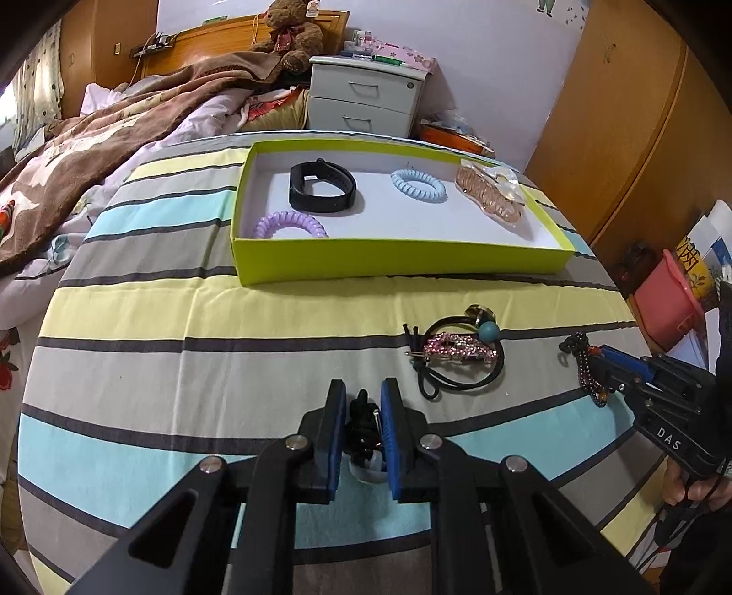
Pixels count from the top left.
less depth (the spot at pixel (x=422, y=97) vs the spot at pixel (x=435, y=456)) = the spot at pixel (x=435, y=456)
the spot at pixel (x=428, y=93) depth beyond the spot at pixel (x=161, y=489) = 918 millimetres
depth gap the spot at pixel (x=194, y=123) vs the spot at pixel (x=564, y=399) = 287 millimetres
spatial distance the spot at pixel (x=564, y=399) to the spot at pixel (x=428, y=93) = 1410 millimetres
